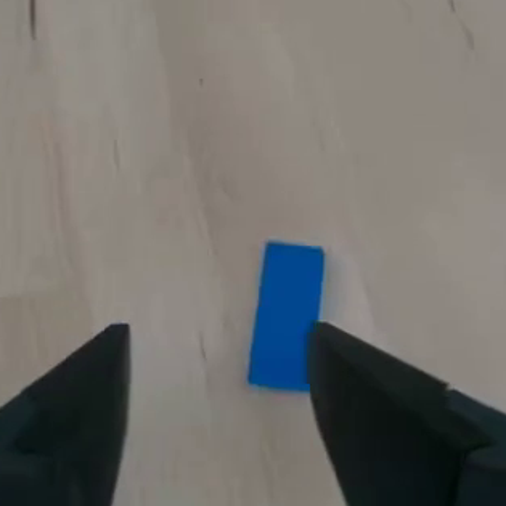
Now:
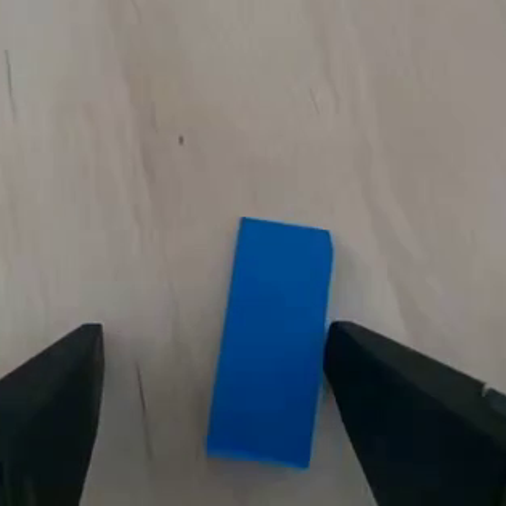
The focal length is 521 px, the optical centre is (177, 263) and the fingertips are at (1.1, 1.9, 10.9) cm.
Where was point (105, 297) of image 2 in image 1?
[178, 295]
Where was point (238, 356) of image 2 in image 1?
[264, 336]
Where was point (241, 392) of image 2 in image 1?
[266, 352]
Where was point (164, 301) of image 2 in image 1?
[217, 295]
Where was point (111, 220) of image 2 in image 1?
[182, 243]
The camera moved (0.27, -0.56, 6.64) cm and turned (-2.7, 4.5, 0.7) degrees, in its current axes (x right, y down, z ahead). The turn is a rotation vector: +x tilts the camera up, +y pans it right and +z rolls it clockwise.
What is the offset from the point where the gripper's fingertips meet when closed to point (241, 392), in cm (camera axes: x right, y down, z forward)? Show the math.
In image 1: (266, 352)
Lens distortion: small
Corrected for the turn = (266, 352) rotated by (2.7, -4.5, -0.7) degrees = (225, 325)
Shift in y = 325 - 392 = -67 px
Pixels from centre = 325 - 263 = 62 px
Depth = (focal length · move down - pixels from centre · move ahead) / shift = (521 · (-0.56) - 62 · 6.64) / (-67) = (-291.76 - 411.68) / (-67) = -703.44 / (-67) = 10.5 cm
Right of the camera = (x - centre x) · depth / focal length = (241 - 177) · 10.5 / 521 = 1.3 cm
Down from the camera = (y - centre y) · depth / focal length = (392 - 263) · 10.5 / 521 = 2.6 cm
Offset = (right, down, depth) - fingertips = (1.3, 2.6, 10.5) - (1.1, 1.9, 10.9) = (0.2, 0.7, -0.4) cm
Between the fingers? yes
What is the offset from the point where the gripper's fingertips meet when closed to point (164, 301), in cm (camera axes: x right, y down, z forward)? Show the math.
In image 1: (217, 295)
Lens distortion: small
Corrected for the turn = (217, 295) rotated by (2.7, -4.5, -0.7) degrees = (176, 270)
Shift in y = 270 - 301 = -31 px
Pixels from centre = 270 - 263 = 7 px
Depth = (focal length · move down - pixels from centre · move ahead) / shift = (521 · (-0.56) - 7 · 6.64) / (-31) = (-291.76 - 46.48) / (-31) = -338.24 / (-31) = 10.9 cm
Right of the camera = (x - centre x) · depth / focal length = (164 - 177) · 10.9 / 521 = -0.3 cm
Down from the camera = (y - centre y) · depth / focal length = (301 - 263) · 10.9 / 521 = 0.8 cm
Offset = (right, down, depth) - fingertips = (-0.3, 0.8, 10.9) - (1.1, 1.9, 10.9) = (-1.4, -1.1, 0.0) cm
Between the fingers? yes
